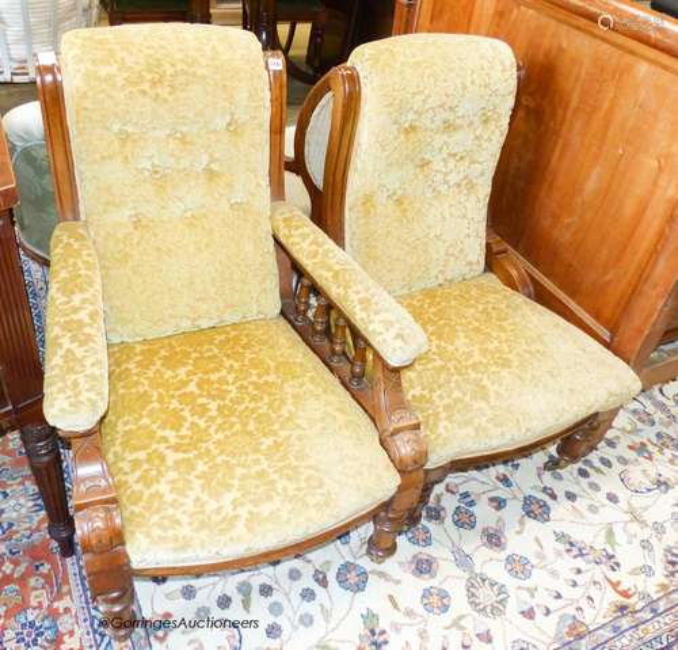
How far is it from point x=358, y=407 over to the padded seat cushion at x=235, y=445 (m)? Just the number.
0.26

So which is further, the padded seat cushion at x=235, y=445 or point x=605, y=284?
point x=605, y=284

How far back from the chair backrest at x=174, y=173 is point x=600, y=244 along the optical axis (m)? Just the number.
0.34

